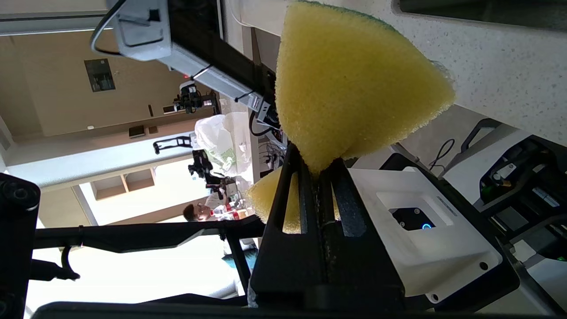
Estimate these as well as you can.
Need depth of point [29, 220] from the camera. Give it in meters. about 0.161 m
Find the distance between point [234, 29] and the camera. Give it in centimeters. about 122.8 cm
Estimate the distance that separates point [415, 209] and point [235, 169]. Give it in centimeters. about 145.0 cm
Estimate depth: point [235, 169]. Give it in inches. about 72.5 in
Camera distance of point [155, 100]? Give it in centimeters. about 311.9 cm
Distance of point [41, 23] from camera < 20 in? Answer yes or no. no
